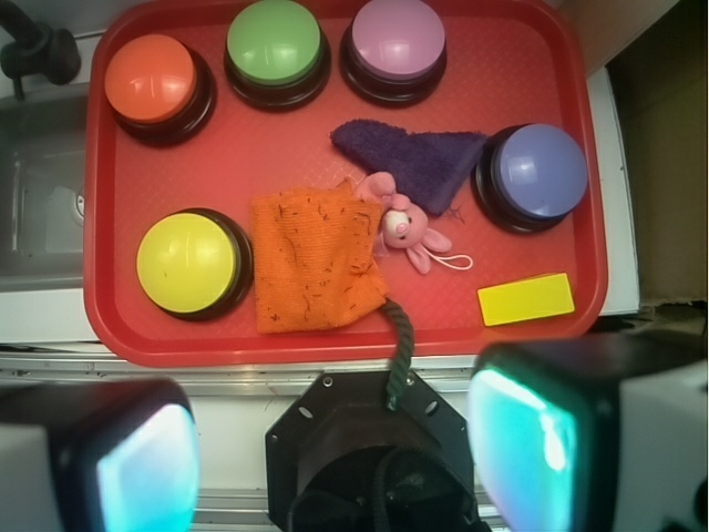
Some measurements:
What's the range from the camera to pixel (595,99)?
Answer:
Approximately 0.307 m.
how about pixel (327,245), is it farther than 0.2 m from the camera
Yes or no?
Answer:
Yes
Can you tell if pixel (423,151) is more than 0.1 m away from the camera? Yes or no?
Answer:
Yes
